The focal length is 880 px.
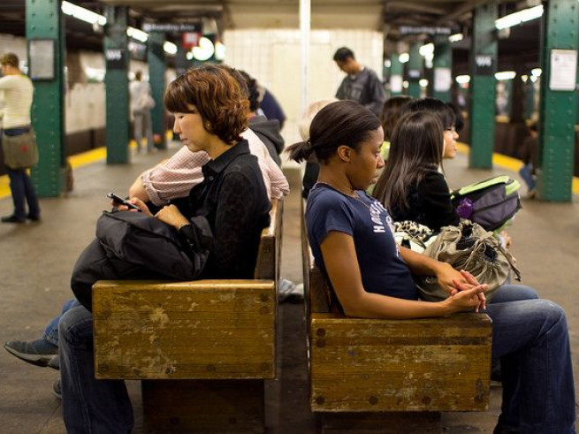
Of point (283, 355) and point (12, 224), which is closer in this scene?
point (283, 355)

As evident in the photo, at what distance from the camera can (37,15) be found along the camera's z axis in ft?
33.8

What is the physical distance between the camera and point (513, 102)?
22972mm

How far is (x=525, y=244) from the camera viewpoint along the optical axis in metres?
7.55

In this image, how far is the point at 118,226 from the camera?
2.71 m

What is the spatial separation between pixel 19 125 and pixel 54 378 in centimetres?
501

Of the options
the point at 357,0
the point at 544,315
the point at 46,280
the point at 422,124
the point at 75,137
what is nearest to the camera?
the point at 544,315

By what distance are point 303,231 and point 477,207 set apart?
1.34m

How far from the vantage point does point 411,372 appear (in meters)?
2.66

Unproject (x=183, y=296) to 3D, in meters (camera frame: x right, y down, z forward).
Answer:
(-0.33, 0.25, 2.75)

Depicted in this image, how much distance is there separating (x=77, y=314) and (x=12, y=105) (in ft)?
19.6

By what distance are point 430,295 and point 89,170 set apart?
40.7 feet

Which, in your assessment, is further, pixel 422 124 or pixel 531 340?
pixel 422 124

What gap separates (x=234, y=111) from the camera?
2.89m

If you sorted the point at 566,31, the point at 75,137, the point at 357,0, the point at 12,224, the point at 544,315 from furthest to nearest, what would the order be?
the point at 75,137 > the point at 357,0 > the point at 566,31 > the point at 12,224 > the point at 544,315

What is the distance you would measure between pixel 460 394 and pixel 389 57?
99.8 feet

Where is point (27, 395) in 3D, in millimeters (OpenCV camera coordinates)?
(-1110, 758, 3735)

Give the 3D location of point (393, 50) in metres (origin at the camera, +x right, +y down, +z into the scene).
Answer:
(3.15, -5.02, 26.49)

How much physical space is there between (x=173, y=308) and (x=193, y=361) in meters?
0.18

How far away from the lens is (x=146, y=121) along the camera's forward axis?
19.0m

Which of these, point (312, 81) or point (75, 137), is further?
point (75, 137)

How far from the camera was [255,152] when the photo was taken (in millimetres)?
3589

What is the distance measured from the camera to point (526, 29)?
18931 millimetres
